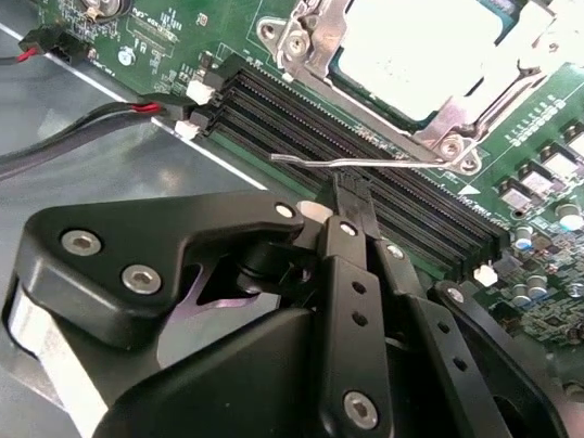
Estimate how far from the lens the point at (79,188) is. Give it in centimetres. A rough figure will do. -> ~17 centimetres
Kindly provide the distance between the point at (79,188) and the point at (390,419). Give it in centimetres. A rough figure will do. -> ~15 centimetres
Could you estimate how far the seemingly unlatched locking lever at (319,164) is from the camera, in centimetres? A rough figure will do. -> ~19 centimetres
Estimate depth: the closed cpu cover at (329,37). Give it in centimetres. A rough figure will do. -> ~15 centimetres
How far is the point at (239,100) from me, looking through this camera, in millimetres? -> ~181 millimetres
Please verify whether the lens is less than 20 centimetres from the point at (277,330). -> Yes
